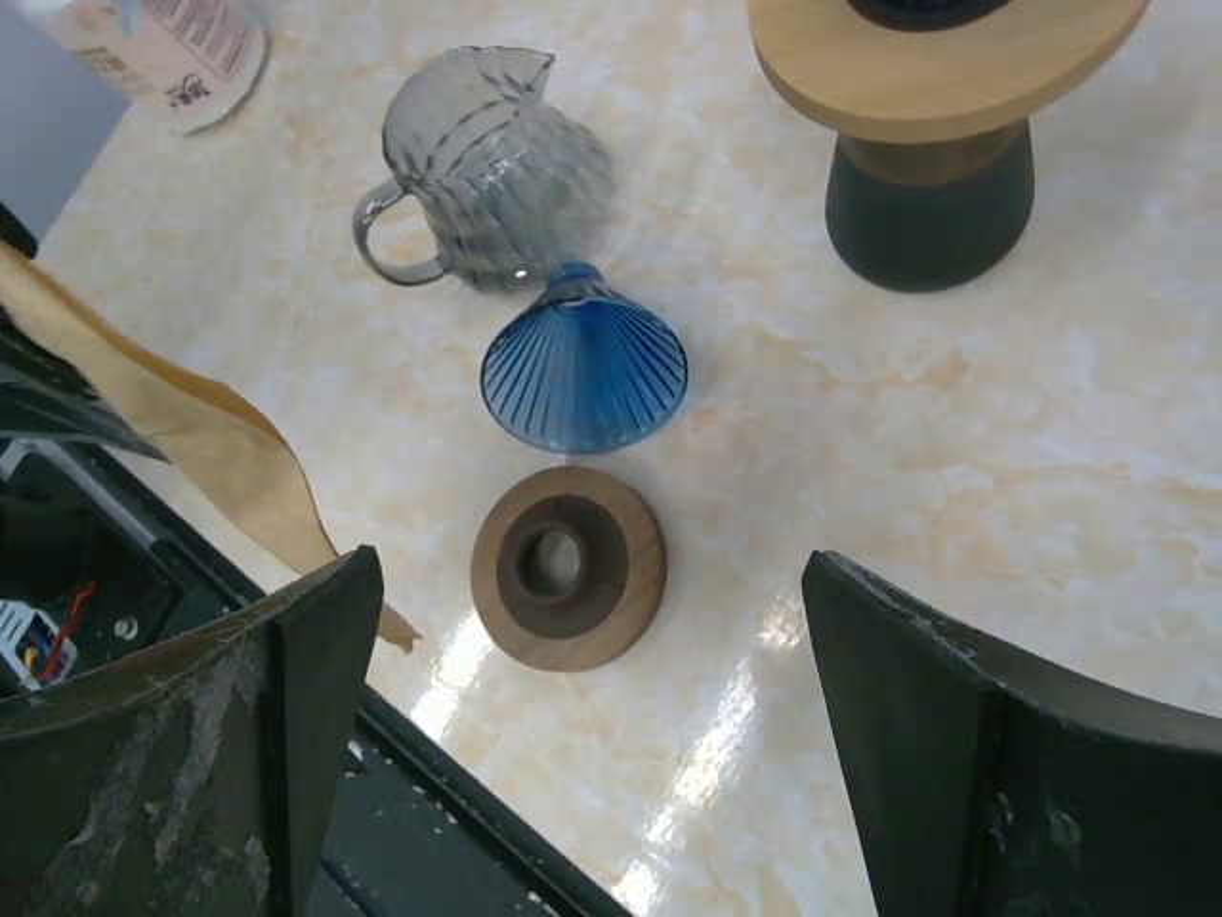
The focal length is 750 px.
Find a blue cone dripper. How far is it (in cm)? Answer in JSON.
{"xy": [583, 373], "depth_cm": 37.0}
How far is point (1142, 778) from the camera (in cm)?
5.8
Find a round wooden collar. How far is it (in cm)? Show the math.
Pixel: (575, 629)
Endpoints: (568, 467), (568, 671)
Apparent size = 671 - 467 = 204 px
True size ≈ 9.8 cm
Distance from the camera = focal length * true size / apparent size = 750 * 9.8 / 204 = 36.0 cm
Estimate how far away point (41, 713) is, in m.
0.072
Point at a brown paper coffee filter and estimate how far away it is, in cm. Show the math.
Pixel: (205, 428)
Endpoints: (138, 432), (192, 373)
Apparent size = sqrt((192 - 138)^2 + (432 - 373)^2) = 80 px
True size ≈ 1.8 cm
Distance from the camera = focal length * true size / apparent size = 750 * 1.8 / 80 = 16.9 cm
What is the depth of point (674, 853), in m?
0.323
